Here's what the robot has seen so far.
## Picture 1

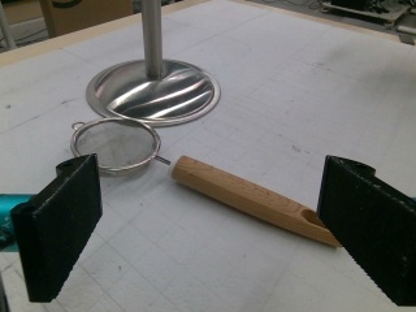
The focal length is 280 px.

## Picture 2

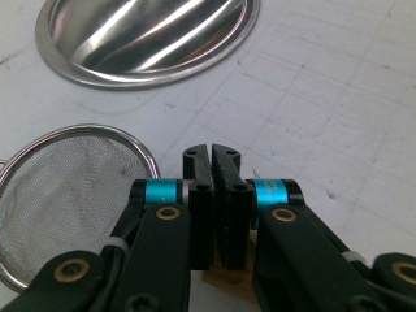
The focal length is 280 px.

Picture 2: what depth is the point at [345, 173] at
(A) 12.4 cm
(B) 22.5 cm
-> (A) 12.4 cm
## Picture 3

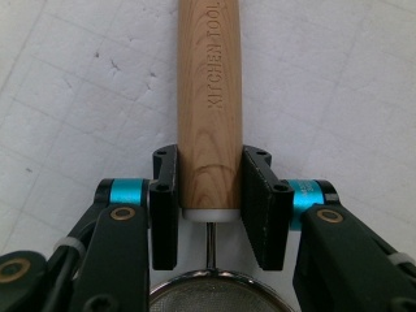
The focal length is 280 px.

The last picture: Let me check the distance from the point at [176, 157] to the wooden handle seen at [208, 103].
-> 1.9 cm
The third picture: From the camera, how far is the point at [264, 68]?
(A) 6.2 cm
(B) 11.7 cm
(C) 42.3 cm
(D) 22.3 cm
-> (B) 11.7 cm
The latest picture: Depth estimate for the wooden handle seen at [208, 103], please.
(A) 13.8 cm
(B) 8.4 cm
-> (B) 8.4 cm
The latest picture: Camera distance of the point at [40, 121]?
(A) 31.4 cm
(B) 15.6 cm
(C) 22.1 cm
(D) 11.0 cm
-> (D) 11.0 cm
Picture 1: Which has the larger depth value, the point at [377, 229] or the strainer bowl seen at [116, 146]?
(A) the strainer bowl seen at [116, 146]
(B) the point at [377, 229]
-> (A) the strainer bowl seen at [116, 146]
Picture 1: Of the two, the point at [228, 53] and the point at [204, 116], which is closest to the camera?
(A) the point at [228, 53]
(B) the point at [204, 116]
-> (B) the point at [204, 116]
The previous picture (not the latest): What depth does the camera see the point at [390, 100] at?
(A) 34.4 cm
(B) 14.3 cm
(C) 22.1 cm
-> (B) 14.3 cm
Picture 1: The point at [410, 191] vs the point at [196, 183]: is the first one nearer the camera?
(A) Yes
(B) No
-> (B) No
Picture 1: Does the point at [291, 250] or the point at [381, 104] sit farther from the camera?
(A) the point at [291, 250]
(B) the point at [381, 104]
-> (B) the point at [381, 104]
